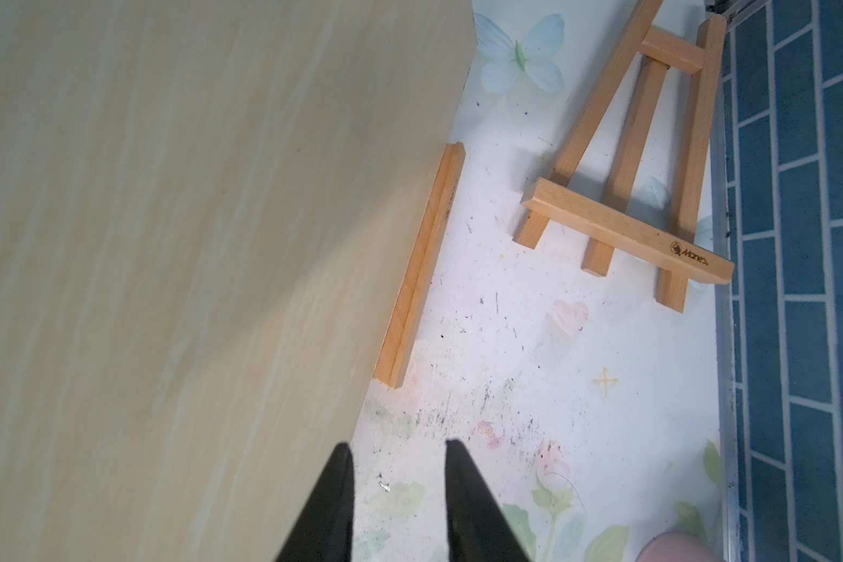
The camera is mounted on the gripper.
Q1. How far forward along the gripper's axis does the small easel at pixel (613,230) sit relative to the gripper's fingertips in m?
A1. 0.238 m

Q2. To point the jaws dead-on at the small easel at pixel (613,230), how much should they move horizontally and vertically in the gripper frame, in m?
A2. right: 0.197 m, down: 0.042 m

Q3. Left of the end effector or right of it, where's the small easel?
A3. right

